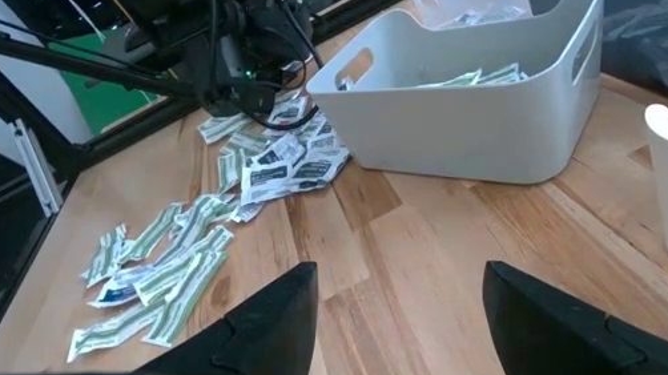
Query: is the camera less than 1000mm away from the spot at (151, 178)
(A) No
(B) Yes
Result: (B) Yes
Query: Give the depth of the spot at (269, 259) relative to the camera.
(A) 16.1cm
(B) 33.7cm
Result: (B) 33.7cm
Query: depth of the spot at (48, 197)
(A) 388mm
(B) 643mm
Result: (B) 643mm
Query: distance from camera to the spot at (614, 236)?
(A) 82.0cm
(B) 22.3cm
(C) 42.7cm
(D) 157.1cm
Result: (B) 22.3cm
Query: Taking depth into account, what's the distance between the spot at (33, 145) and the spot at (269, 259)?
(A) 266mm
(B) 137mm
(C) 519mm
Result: (C) 519mm
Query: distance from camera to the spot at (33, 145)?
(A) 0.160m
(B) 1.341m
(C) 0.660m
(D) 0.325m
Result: (C) 0.660m
